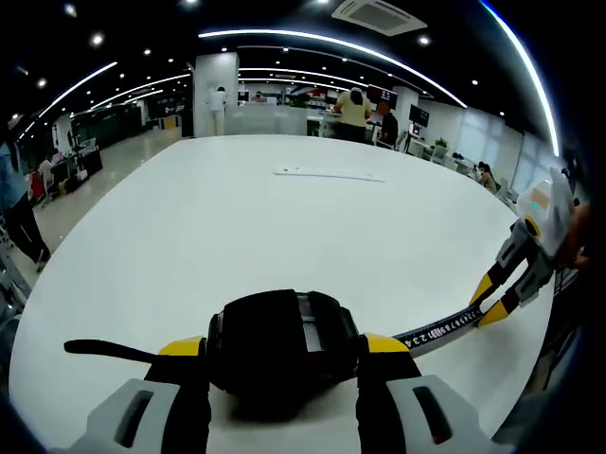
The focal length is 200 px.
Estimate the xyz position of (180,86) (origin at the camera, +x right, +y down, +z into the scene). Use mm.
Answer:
(-3230, -4421, 3815)

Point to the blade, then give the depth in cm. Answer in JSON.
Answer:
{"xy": [437, 333], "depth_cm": 14.9}

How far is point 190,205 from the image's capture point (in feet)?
0.99

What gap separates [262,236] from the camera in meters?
0.25

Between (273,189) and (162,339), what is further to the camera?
(273,189)

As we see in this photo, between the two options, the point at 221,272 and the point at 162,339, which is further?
the point at 221,272

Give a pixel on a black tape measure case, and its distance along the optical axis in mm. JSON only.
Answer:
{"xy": [285, 341], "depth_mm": 71}

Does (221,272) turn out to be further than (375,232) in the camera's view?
No

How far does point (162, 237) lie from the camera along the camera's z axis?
0.23 m

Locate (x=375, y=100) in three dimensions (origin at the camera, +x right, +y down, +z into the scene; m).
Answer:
(1.733, -2.927, 3.203)

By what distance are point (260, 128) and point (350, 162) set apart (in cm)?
69.8

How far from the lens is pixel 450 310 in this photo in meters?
0.17

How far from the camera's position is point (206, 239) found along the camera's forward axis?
24.0 centimetres

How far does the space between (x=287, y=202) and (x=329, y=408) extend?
29.0 cm

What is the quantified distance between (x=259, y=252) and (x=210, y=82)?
5.64 m

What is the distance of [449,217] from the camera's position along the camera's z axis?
368mm

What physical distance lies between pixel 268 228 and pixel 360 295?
146 mm

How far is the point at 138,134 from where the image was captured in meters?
4.02

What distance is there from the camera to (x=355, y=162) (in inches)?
22.95
